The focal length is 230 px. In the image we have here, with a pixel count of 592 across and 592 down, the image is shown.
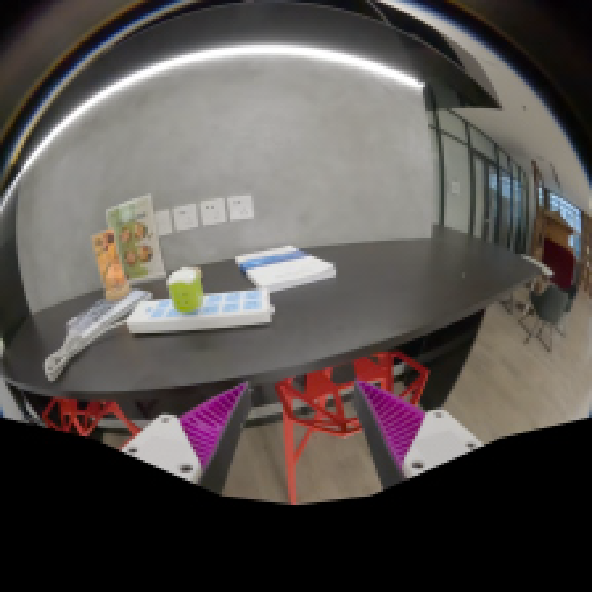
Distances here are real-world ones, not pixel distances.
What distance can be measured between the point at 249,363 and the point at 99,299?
0.713 m

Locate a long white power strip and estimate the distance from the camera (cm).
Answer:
[212, 310], 43.3 cm

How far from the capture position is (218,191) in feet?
2.388

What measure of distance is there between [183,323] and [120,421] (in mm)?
1351

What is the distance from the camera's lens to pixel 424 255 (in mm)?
787

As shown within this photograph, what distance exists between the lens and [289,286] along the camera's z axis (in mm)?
583

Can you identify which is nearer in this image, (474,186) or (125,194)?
(125,194)

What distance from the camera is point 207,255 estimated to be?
2.655 ft

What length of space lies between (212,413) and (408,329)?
380mm

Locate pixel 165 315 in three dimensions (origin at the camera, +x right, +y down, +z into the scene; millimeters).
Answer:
(-271, 42, 422)

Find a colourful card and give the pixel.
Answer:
[125,247]

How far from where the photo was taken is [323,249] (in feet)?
2.902

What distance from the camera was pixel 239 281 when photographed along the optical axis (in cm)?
64.4

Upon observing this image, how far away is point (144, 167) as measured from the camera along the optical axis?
598 mm

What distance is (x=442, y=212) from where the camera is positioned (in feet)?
9.781

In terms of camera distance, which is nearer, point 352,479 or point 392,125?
point 392,125

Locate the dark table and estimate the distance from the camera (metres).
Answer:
[371,297], 0.515 metres

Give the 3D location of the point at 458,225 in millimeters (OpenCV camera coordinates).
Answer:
(2890, -1238, 3227)

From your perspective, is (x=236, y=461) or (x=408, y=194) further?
(x=236, y=461)

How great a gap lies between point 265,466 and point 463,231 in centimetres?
453.9
